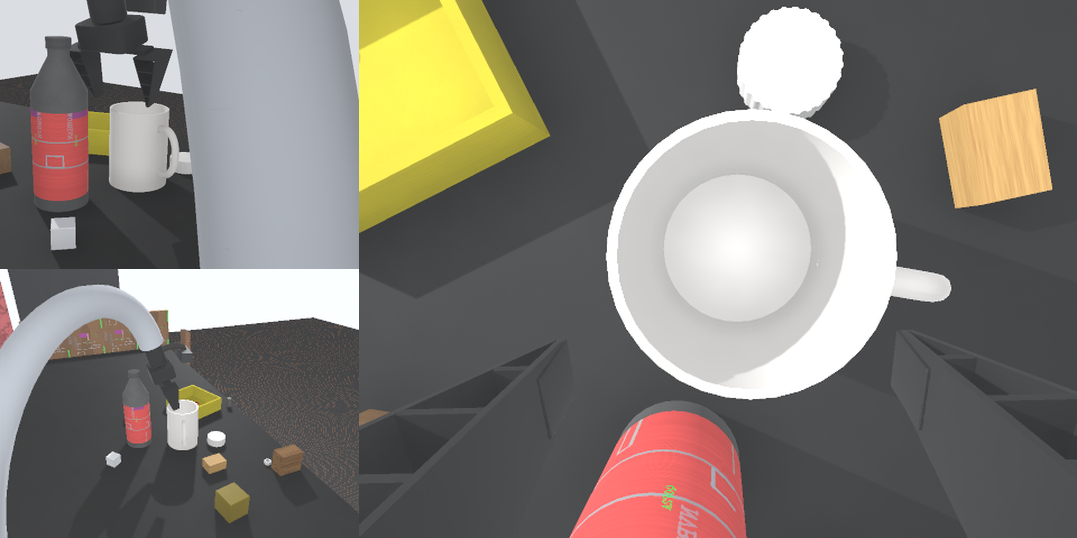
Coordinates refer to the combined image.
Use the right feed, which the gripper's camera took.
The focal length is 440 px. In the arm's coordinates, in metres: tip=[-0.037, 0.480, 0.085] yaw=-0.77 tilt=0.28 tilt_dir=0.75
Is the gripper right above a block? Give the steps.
Block: pixel (995, 149)
Spot straight below the gripper: (725, 298)
Offset right in the image ≈ 0.131 m
Offset up in the image ≈ 0.071 m
Image right, in the arm's axes = (cos(yaw), sin(yaw)) = (cos(-0.77), sin(-0.77)) = (0.718, -0.696)
Image up, in the arm's axes = (-sin(yaw), cos(yaw)) = (0.696, 0.718)
Move = offset right × image right + offset up × image up = 0.131 × (0.718, -0.696) + 0.071 × (0.696, 0.718) = (0.143, -0.040) m
New position = tip + move = (-0.037, 0.480) + (0.143, -0.040) = (0.106, 0.440) m
Length of the move = √(0.143² + (-0.040)²) = 0.148 m
Lined up (within 0.02 m)? 0.148 ≥ 0.02, so no
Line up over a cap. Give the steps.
Cap: pixel (789, 63)
Spot straight below the gripper: (725, 298)
Offset right in the image ≈ 0.034 m
Offset up in the image ≈ 0.115 m
Image right, in the arm's axes = (cos(yaw), sin(yaw)) = (cos(-0.77), sin(-0.77)) = (0.718, -0.696)
Image up, in the arm's axes = (-sin(yaw), cos(yaw)) = (0.696, 0.718)
Move = offset right × image right + offset up × image up = 0.034 × (0.718, -0.696) + 0.115 × (0.696, 0.718) = (0.104, 0.059) m
New position = tip + move = (-0.037, 0.480) + (0.104, 0.059) = (0.067, 0.539) m
Length of the move = √(0.104² + 0.059²) = 0.120 m
Lined up to begin with (within 0.02 m)? 0.120 ≥ 0.02, so no
